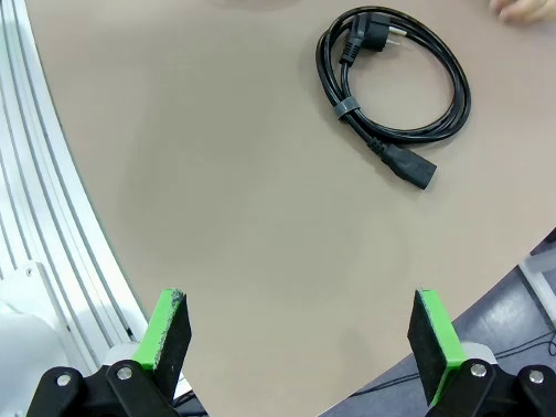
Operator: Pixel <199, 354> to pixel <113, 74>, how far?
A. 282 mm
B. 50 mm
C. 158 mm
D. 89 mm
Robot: A.
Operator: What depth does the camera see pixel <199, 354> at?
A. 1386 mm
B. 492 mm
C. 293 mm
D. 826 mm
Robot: C.
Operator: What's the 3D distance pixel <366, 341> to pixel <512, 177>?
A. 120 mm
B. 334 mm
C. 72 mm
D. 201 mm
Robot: D.
